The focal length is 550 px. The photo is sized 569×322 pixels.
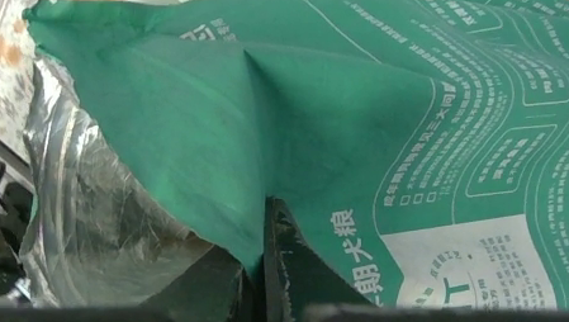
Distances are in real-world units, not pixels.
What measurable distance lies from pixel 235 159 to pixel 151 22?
0.187 feet

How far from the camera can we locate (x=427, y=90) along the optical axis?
0.535 ft

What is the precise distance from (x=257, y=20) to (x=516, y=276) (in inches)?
4.61

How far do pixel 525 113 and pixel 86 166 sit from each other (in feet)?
0.452

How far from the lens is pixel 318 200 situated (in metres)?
0.156

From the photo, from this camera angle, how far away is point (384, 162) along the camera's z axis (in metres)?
0.163

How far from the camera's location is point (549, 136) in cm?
18.8

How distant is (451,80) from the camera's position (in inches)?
6.61

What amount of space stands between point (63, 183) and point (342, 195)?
0.080 m

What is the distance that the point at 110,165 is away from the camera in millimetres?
147

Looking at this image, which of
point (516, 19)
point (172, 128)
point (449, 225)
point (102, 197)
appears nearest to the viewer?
point (172, 128)

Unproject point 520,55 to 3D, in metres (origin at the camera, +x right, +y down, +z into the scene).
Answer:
(0.082, -0.037, 0.192)

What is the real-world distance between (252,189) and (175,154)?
0.019 metres

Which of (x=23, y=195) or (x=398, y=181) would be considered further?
(x=23, y=195)

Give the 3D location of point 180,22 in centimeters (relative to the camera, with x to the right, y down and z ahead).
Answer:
(-3.0, -4.0, 15.4)

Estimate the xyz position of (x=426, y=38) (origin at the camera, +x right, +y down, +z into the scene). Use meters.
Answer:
(0.046, -0.040, 0.180)

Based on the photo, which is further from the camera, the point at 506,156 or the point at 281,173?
the point at 506,156

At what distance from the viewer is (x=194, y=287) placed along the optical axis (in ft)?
0.279

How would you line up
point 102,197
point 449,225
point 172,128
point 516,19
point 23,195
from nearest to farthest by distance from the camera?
point 172,128 → point 102,197 → point 449,225 → point 516,19 → point 23,195

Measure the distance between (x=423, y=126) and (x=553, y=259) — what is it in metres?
0.071

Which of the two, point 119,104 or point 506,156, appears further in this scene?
point 506,156

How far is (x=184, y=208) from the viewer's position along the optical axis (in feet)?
0.368

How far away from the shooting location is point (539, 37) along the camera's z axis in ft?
0.695
